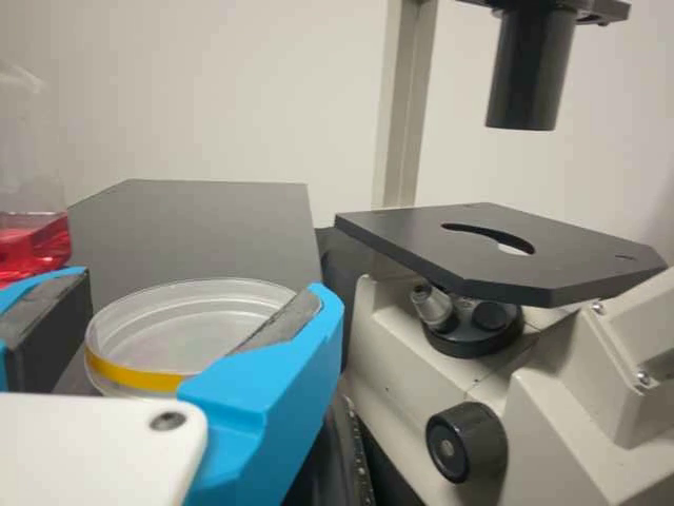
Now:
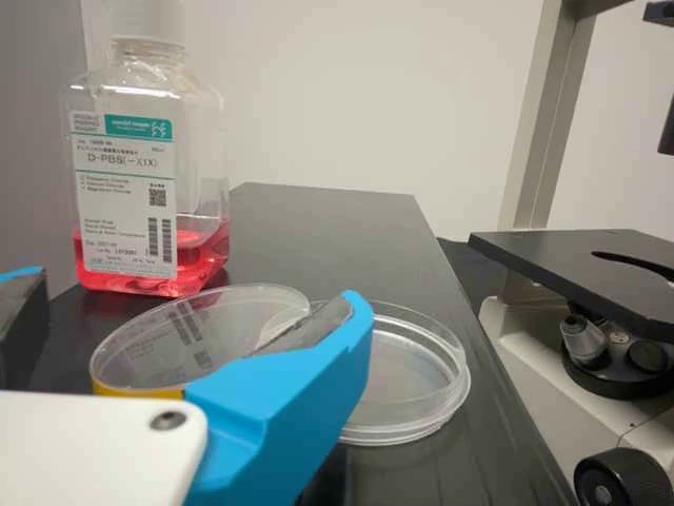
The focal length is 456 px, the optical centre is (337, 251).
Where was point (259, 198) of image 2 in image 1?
[136, 193]
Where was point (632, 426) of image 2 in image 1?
[476, 381]
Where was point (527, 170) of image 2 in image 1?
[389, 151]
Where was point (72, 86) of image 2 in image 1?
out of view
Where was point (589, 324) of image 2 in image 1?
[435, 290]
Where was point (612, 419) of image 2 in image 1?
[459, 376]
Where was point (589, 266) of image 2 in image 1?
[434, 237]
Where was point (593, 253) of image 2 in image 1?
[442, 225]
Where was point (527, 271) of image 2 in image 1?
[378, 246]
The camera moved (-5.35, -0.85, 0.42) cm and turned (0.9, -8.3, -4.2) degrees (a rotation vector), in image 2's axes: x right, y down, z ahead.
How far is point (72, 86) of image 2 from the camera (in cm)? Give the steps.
In image 1: out of view, so can't triangulate
Depth ≈ 24.8 cm
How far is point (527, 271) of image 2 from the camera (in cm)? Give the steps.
In image 1: (378, 246)
Lens distortion: small
With the camera's turn undone = (378, 246) rotated by (-0.9, 8.3, 4.2) degrees = (446, 259)
Disparity in x = 446 − 527 = -81 px
Pixels from centre = 446 − 337 = 109 px
Depth = (focal length × move right − pixels from centre × move ahead) / disparity = (456 × (-5.35) − 109 × 0.42) / (-81) = (-2439.6 − 45.78) / (-81) = -2485.38 / (-81) = 30.7 cm
